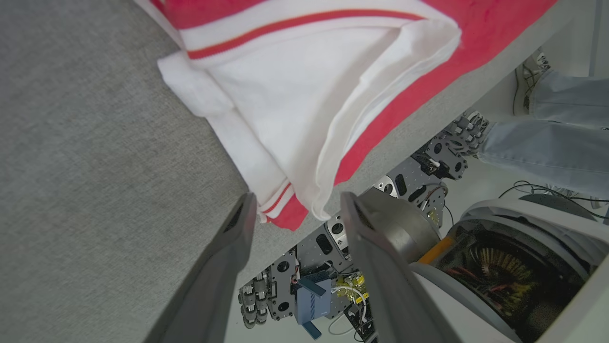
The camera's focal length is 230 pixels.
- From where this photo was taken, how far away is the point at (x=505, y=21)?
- 18.6 centimeters.
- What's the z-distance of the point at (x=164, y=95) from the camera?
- 11.5 centimeters.
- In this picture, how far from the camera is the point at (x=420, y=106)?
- 19.2 centimeters.
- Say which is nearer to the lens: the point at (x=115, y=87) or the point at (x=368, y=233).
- The point at (x=368, y=233).
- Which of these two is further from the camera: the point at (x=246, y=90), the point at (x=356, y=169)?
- The point at (x=356, y=169).
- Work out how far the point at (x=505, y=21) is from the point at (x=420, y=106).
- 10.3 centimeters.
